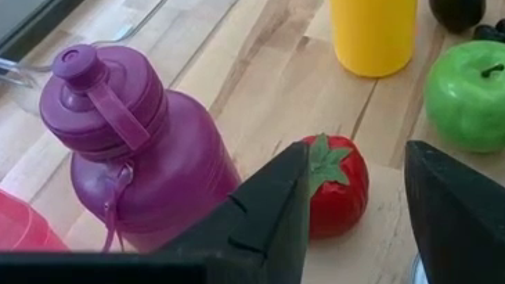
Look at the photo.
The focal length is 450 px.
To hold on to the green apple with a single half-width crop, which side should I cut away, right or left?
left
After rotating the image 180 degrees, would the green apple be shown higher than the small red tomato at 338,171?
no
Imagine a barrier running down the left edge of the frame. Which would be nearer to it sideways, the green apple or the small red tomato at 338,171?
the small red tomato
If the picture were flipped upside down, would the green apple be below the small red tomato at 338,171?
yes
